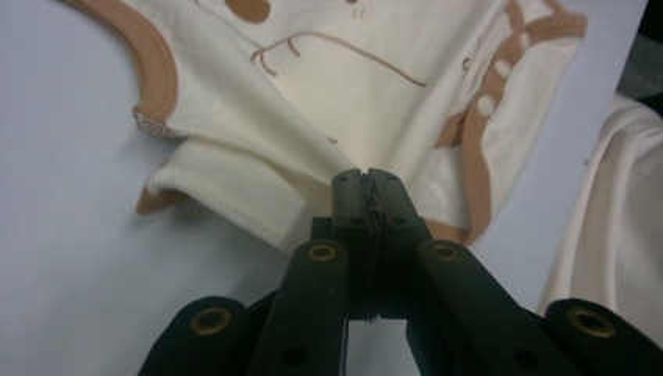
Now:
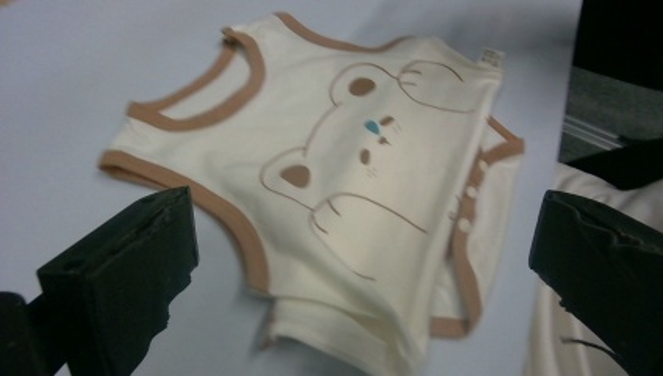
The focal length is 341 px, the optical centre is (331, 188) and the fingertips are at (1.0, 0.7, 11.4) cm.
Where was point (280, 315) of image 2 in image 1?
[174, 159]
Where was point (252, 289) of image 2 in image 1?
[141, 115]
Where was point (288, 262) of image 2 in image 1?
[209, 96]
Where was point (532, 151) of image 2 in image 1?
[594, 38]
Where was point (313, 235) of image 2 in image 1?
[255, 70]
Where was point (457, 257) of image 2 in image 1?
[466, 143]
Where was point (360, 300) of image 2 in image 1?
[307, 153]
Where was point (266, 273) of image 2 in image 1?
[172, 102]
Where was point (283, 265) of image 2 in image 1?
[201, 98]
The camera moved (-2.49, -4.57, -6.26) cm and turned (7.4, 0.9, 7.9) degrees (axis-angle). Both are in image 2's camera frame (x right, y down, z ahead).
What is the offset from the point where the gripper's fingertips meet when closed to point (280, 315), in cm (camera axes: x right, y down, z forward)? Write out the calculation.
Match in image 1: (174, 159)
Lens distortion: small
With the camera's turn undone = (174, 159) rotated by (-7.4, -0.9, -7.9) degrees = (168, 225)
Parallax in x = 168 - 280 = -112 px
Pixels from centre = 168 - 331 = -163 px
Depth = (focal length × move right - pixels from centre × move ahead) / parallax = (341 × (-2.49) - (-163) × (-6.26)) / (-112) = (-849.09 - 1020.38) / (-112) = -1869.47 / (-112) = 16.7 cm
Right of the camera = (x - centre x) × depth / focal length = (280 - 331) × 16.7 / 341 = -2.5 cm
Down from the camera = (y - centre y) × depth / focal length = (315 - 188) × 16.7 / 341 = 6.2 cm
Offset = (right, down, depth) - fingertips = (-2.5, 6.2, 16.7) - (1.0, 0.7, 11.4) = (-3.5, 5.5, 5.3) cm
Between the fingers? no
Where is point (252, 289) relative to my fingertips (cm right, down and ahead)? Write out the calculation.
Match in image 1: (141, 115)
Lens distortion: small
With the camera's turn undone = (141, 115) rotated by (-7.4, -0.9, -7.9) degrees = (131, 186)
Parallax in x = 131 - 252 = -121 px
Pixels from centre = 131 - 331 = -200 px
Depth = (focal length × move right - pixels from centre × move ahead) / parallax = (341 × (-2.49) - (-200) × (-6.26)) / (-121) = (-849.09 - 1252) / (-121) = -2101.09 / (-121) = 17.4 cm
Right of the camera = (x - centre x) × depth / focal length = (252 - 331) × 17.4 / 341 = -4.0 cm
Down from the camera = (y - centre y) × depth / focal length = (289 - 188) × 17.4 / 341 = 5.2 cm
Offset = (right, down, depth) - fingertips = (-4.0, 5.2, 17.4) - (1.0, 0.7, 11.4) = (-5.0, 4.5, 6.0) cm
Between the fingers? no
